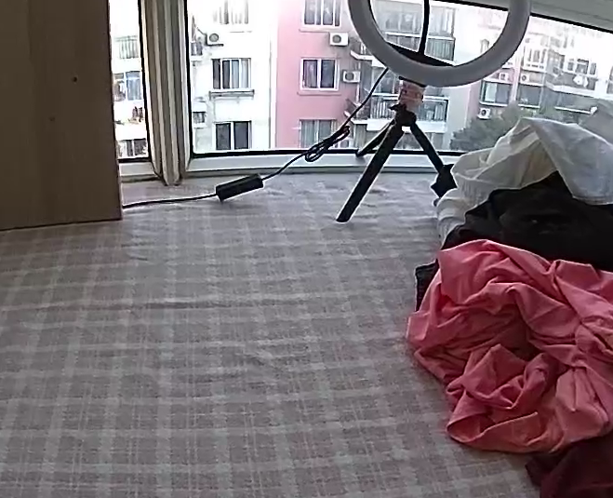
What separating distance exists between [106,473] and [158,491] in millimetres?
45

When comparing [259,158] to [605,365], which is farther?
[259,158]

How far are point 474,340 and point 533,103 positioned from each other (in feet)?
2.096

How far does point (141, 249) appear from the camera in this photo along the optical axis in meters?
0.675

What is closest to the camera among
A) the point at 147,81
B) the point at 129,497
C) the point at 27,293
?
the point at 129,497

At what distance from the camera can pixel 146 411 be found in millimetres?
444

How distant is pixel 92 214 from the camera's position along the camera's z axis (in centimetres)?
73.3

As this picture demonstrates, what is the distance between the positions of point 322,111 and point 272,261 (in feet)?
1.124

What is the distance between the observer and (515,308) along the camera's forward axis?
470 millimetres

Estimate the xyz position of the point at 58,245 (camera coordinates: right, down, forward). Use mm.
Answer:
(-312, -11, 680)

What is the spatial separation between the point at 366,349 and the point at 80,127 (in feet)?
1.507

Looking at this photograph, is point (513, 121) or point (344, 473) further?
point (513, 121)

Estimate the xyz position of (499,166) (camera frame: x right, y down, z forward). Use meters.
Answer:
(0.208, -0.093, 0.590)

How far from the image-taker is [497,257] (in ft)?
1.611

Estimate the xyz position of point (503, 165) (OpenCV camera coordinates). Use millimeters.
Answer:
(211, -94, 587)

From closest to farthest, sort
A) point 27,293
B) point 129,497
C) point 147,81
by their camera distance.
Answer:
1. point 129,497
2. point 27,293
3. point 147,81

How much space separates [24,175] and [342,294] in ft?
1.461

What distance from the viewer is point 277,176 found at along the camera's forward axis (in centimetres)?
88.7

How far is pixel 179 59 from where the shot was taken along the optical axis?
77.8cm

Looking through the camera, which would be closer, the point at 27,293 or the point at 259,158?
the point at 27,293

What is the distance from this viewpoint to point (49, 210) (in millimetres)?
719

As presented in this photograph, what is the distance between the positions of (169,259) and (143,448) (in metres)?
0.284

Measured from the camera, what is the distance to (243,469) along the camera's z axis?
0.401 meters
